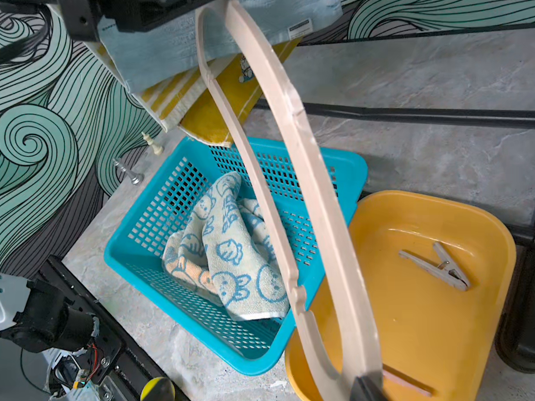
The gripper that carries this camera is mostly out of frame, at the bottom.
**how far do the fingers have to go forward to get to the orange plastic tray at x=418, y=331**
18 centimetres.

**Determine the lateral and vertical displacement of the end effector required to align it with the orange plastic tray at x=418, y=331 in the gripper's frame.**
Right 18 centimetres, down 15 centimetres.

